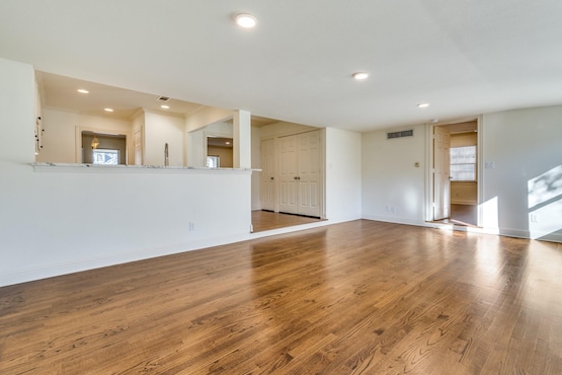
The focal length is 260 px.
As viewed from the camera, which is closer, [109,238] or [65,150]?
[109,238]

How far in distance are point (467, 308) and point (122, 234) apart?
12.0 ft

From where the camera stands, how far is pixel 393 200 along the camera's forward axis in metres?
6.10

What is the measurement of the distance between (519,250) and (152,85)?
5.40 meters

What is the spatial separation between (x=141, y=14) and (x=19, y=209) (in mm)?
2314

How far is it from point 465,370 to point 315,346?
81 cm

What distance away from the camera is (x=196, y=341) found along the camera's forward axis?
1.70m

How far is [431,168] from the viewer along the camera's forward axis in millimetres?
5499

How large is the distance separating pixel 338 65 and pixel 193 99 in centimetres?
221

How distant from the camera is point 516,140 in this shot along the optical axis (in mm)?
4392

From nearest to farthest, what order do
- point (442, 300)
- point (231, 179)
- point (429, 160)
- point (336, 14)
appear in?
point (336, 14) < point (442, 300) < point (231, 179) < point (429, 160)

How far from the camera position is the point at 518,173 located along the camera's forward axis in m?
4.39

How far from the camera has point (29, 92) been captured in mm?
2679

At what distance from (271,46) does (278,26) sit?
301 mm

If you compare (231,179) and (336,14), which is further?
(231,179)

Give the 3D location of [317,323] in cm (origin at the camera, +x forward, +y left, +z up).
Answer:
(187, -26, -96)

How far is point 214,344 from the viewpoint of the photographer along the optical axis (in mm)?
1662

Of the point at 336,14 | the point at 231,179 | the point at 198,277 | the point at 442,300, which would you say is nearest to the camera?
the point at 336,14

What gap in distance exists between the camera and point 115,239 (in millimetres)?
3223

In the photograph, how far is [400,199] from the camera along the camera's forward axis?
5967mm

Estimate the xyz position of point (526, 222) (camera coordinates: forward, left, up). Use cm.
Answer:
(436, -412, -58)

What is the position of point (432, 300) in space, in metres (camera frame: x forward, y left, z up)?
(2.21, -1.28, -0.95)
